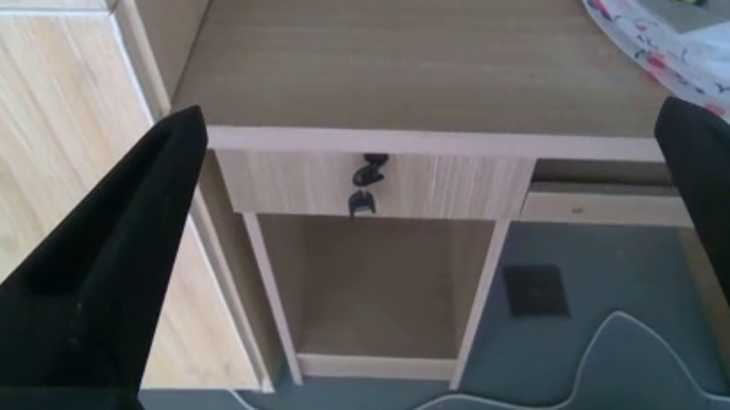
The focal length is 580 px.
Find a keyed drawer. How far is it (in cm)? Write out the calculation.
Pixel: (467, 188)
Edges: (226, 180), (526, 189)
Apparent span = √((526 − 226)² + (189 − 180)²) = 300 px
True span ≈ 28.4 cm
Depth = focal length × true span ÷ apparent span = 580 × 28.4 ÷ 300 = 54.9 cm
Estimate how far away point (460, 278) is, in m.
0.891
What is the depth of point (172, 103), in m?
0.490
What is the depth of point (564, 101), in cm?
49.8
